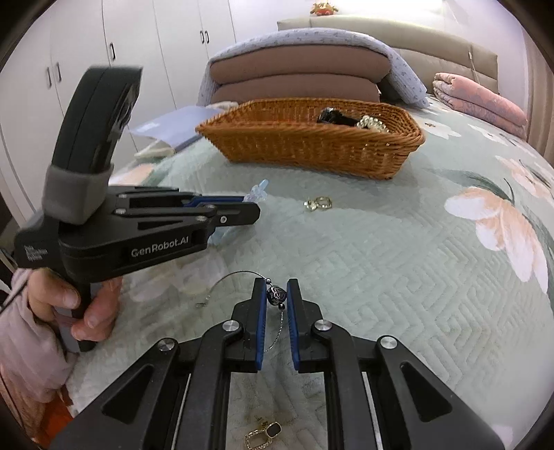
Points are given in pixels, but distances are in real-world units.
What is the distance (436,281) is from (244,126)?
239mm

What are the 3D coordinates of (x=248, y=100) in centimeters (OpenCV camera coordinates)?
(-9.8, -45.8, 64.4)

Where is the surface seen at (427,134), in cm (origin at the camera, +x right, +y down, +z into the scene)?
(32.5, -20.7, 33.7)

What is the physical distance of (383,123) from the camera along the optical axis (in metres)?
0.284

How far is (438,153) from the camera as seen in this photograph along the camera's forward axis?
264mm

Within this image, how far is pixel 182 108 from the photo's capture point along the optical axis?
524 mm

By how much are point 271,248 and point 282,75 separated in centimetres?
66.9

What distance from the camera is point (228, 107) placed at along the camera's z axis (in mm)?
570

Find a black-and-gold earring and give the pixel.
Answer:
[263, 434]

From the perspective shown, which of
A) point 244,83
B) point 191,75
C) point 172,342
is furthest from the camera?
point 191,75

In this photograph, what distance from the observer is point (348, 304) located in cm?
12.1

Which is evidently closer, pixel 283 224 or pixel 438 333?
pixel 438 333

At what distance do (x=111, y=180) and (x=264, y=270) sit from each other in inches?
18.25

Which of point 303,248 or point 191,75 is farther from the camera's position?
point 191,75

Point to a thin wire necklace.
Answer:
[277, 294]

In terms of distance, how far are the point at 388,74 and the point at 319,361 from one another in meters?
0.782

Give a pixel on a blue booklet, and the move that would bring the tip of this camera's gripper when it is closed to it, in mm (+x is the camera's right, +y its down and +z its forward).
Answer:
(172, 126), offset (-254, -291, 303)

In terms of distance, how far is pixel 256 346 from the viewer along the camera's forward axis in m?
0.068

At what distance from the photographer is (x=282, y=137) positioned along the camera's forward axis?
0.218 m

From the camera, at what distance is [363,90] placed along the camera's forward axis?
1.680ft
